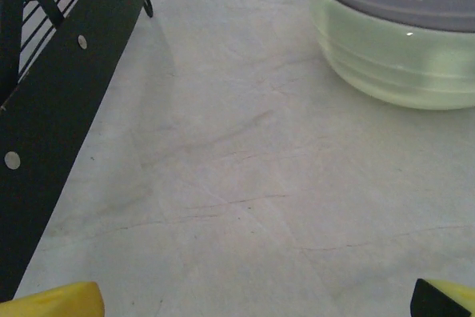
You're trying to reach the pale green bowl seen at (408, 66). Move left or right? Right, judging by the image.
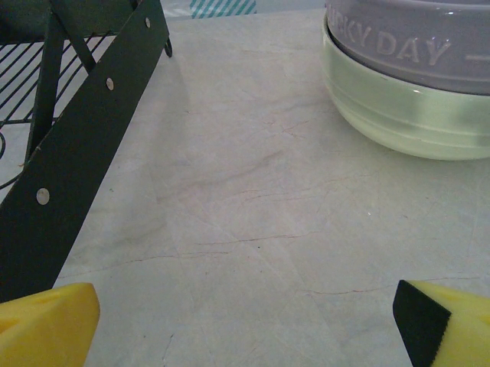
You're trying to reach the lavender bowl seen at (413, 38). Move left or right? Right, judging by the image.
